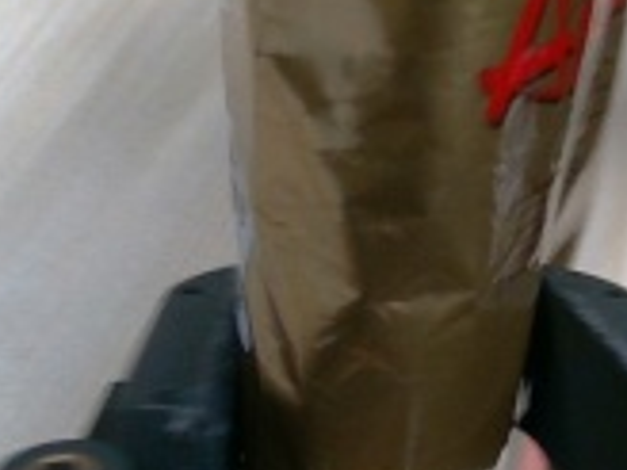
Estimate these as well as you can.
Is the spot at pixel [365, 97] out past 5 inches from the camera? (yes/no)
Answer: no
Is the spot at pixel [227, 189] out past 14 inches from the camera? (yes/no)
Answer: no
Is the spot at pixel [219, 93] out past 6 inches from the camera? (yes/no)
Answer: yes
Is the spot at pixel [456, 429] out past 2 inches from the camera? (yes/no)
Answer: yes
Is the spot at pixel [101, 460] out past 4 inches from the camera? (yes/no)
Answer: no
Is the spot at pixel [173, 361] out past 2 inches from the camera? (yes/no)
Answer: yes
